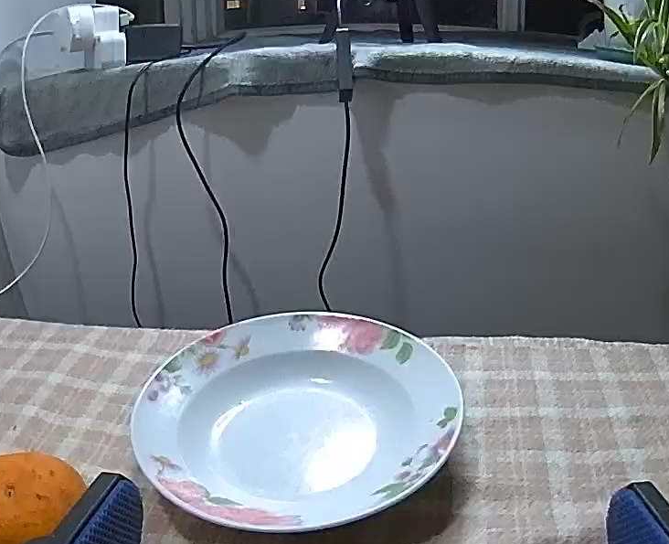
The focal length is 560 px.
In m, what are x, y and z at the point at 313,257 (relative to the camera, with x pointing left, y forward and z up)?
(0.021, 0.588, 0.015)

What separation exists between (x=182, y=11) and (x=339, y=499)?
3.973ft

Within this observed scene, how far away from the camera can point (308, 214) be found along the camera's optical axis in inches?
22.40

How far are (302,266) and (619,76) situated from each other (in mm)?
371

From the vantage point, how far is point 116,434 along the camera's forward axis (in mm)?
320

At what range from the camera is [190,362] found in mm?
334

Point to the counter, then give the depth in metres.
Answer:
(550, 432), 0.303 metres

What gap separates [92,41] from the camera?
0.528m

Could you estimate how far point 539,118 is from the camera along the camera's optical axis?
0.488m

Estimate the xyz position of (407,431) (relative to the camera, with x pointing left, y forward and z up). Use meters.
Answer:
(-0.038, 0.288, -0.084)

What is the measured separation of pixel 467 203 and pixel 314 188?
150 millimetres

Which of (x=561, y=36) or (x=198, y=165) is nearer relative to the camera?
(x=198, y=165)

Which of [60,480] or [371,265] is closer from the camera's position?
[60,480]

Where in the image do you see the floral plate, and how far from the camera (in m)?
(185,386), 0.322 m

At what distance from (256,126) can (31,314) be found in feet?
1.355

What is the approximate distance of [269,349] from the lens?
0.356 metres

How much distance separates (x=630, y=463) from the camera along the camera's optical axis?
27.2cm

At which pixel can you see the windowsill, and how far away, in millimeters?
[550, 61], 463 millimeters

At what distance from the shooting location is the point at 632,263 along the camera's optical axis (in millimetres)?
531

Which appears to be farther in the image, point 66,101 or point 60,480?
point 66,101
